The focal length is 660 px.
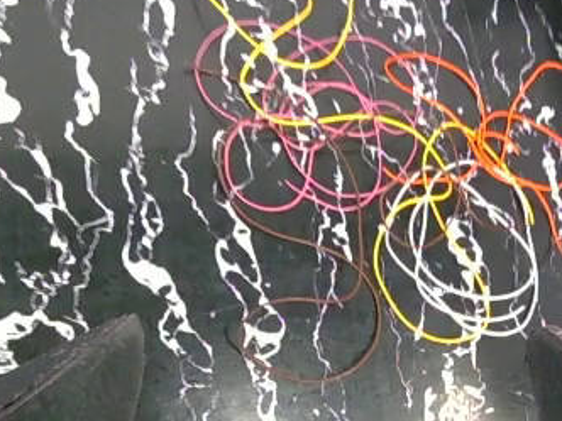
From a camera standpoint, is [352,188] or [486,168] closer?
[352,188]

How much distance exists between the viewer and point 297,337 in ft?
1.34

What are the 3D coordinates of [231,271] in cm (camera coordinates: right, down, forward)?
(-3.0, 3.8, 41.3)

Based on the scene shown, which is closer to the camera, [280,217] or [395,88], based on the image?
[280,217]

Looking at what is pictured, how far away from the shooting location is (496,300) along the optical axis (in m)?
0.45

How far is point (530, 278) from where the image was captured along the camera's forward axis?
1.535 ft

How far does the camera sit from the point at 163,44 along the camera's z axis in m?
0.46

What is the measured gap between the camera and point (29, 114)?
0.42 meters

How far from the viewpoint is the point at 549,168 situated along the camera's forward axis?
509 mm

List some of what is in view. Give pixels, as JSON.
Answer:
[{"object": "cables", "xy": [380, 195]}]

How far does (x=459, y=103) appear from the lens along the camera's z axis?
1.668ft

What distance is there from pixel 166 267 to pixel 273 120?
0.13 meters

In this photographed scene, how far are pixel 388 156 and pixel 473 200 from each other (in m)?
0.07

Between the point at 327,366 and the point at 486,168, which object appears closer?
the point at 327,366

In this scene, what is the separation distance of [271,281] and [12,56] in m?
0.21

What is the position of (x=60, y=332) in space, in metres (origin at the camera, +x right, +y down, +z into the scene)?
(-0.122, 0.068, 0.376)

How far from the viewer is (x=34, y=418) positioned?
0.10 metres

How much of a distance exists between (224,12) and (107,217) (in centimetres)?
17.5
